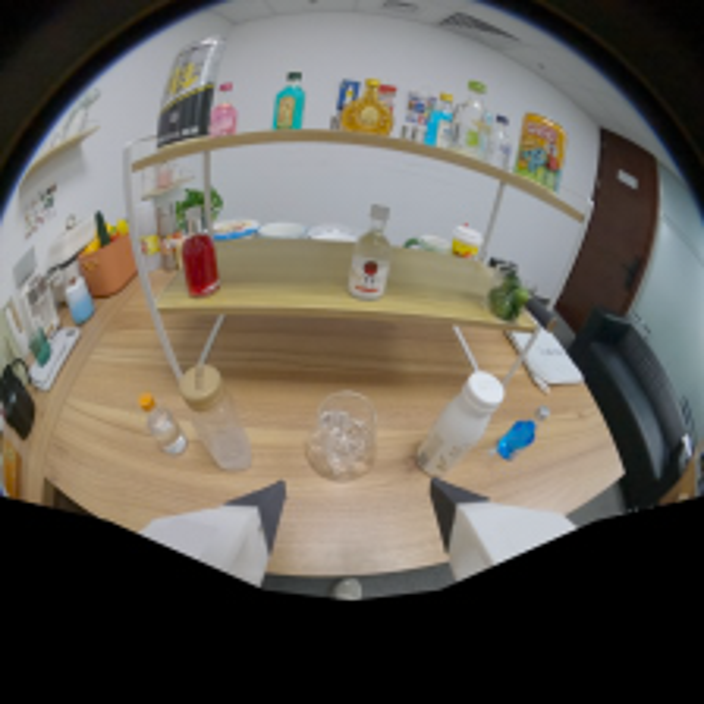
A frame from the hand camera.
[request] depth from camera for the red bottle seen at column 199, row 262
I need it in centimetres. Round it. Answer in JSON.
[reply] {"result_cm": 24}
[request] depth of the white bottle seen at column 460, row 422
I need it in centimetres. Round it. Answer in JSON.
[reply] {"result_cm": 24}
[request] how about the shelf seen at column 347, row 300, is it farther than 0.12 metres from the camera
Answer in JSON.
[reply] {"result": true}
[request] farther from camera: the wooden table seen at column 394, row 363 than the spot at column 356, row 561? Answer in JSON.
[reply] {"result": true}
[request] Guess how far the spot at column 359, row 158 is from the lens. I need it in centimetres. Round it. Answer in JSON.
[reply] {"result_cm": 158}
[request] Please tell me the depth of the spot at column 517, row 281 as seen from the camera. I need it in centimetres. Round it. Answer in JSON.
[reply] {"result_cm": 27}
